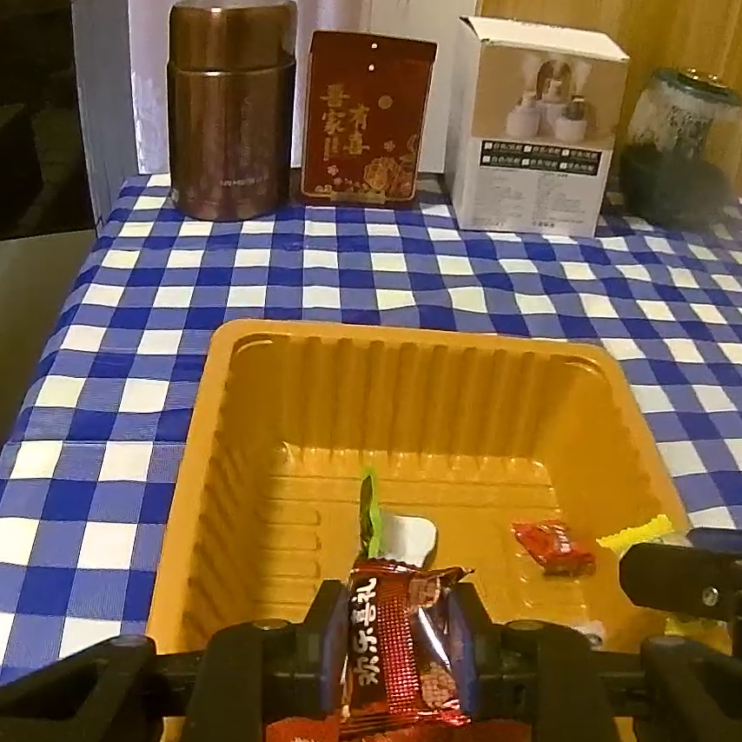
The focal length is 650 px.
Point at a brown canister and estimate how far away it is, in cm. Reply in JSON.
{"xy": [232, 120], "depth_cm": 49.0}
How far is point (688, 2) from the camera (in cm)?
54.5
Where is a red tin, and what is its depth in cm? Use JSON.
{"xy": [371, 124], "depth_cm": 52.4}
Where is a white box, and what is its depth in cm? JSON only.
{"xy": [536, 129], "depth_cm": 50.8}
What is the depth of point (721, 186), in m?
0.585
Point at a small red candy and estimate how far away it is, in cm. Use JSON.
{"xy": [553, 543], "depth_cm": 30.5}
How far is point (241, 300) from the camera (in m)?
0.456
